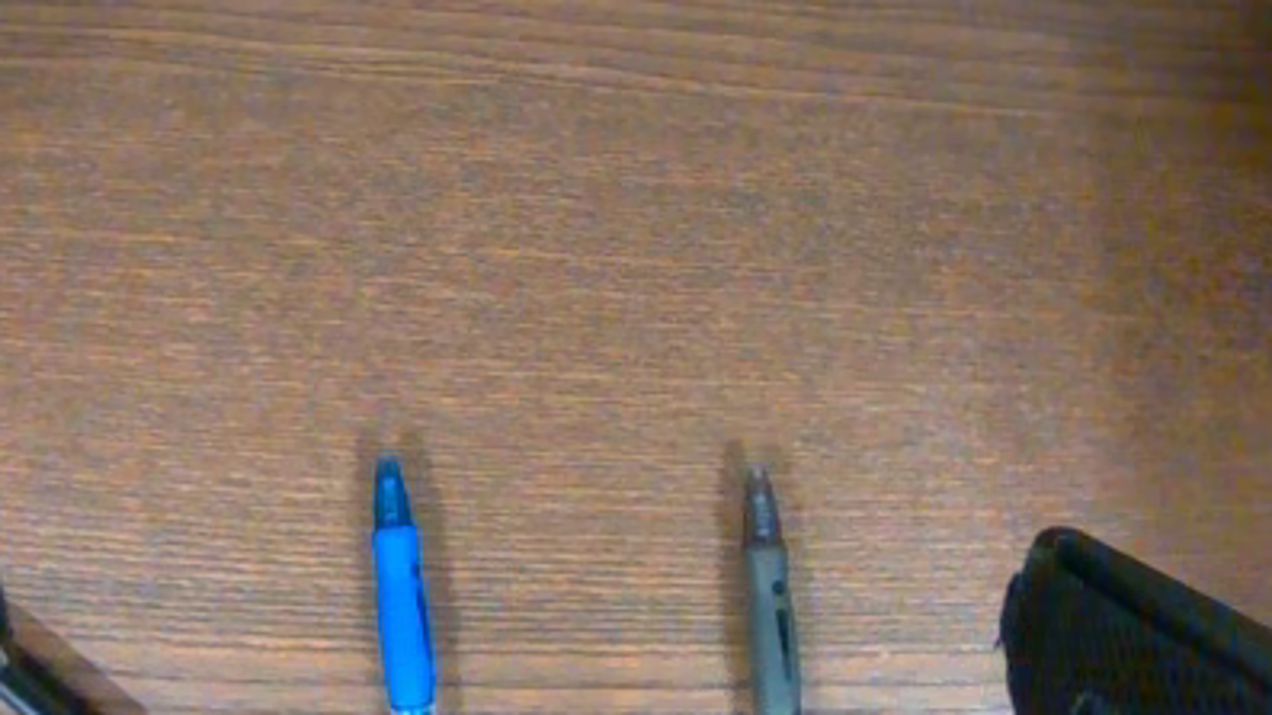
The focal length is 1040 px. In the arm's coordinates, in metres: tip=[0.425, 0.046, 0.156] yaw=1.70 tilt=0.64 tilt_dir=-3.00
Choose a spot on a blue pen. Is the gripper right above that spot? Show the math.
Blue pen: at (395, 540)
Spot straight below the gripper: (527, 479)
Gap right in the image: about -0.031 m
Gap up in the image: about -0.013 m
Image right, in the arm's axes = (cos(yaw), sin(yaw)) = (cos(1.70), sin(1.70)) = (-0.129, 0.992)
Image up, in the arm's axes = (-sin(yaw), cos(yaw)) = (-0.992, -0.129)
Move = gap right * image right + gap up * image up = -0.031 * (-0.129, 0.992) + (-0.013) * (-0.992, -0.129) = (0.017, -0.029) m
Goal = tip + move = (0.425, 0.046) + (0.017, -0.029) = (0.442, 0.017) m
Length of the move = sqrt(0.017^2 + (-0.029)^2) = 0.034 m
Lined up (within 0.02 m)? 0.034 >= 0.02, so no
